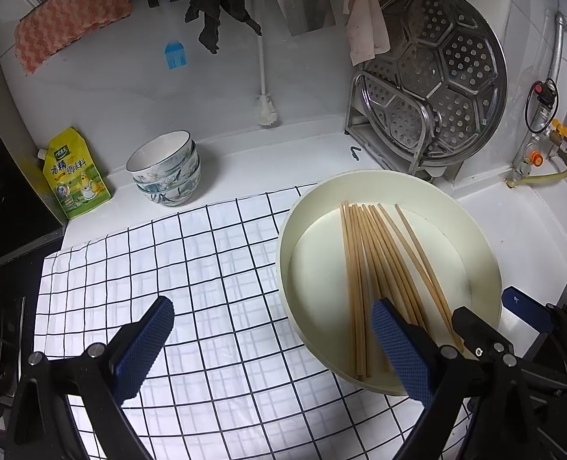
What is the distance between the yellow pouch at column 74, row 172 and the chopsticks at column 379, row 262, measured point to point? ~56.9 cm
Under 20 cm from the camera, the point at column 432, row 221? No
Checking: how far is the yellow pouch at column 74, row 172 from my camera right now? ~36.1 cm
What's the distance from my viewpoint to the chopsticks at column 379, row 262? ~30.8 cm
